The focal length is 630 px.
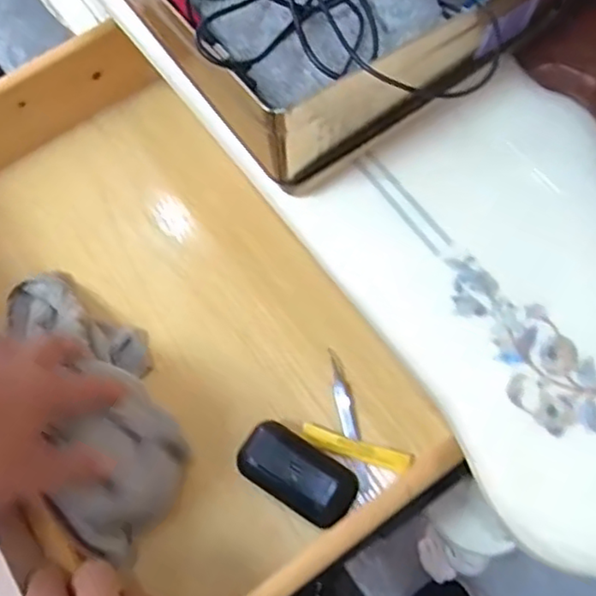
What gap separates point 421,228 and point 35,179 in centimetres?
38.0

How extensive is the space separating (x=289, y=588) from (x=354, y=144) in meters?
0.27

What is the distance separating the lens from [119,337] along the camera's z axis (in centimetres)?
51.0

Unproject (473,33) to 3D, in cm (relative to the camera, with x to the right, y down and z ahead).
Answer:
(9.7, -14.5, 34.4)

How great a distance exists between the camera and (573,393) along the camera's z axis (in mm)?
328

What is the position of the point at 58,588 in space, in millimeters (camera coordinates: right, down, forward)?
(-131, 160, 343)

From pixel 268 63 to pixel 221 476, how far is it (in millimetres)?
307

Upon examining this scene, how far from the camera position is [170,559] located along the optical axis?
466 mm

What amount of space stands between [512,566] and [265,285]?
472 millimetres

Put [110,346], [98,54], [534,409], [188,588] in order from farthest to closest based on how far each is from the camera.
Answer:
[98,54] > [110,346] > [188,588] > [534,409]

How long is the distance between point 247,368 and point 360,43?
0.910 ft

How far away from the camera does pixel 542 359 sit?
335 mm

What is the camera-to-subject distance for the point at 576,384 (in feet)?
1.08

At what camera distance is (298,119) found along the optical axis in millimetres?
313

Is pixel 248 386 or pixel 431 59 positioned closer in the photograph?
pixel 431 59

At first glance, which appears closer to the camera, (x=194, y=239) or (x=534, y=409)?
(x=534, y=409)

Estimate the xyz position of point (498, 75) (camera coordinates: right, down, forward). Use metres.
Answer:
(0.125, -0.138, 0.389)

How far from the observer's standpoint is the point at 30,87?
542mm

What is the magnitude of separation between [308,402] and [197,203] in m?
0.20

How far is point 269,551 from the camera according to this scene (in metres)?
0.46

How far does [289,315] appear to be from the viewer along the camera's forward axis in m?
0.52

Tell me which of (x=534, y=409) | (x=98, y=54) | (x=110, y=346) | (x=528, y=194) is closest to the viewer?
(x=534, y=409)

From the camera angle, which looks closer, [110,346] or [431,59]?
[431,59]
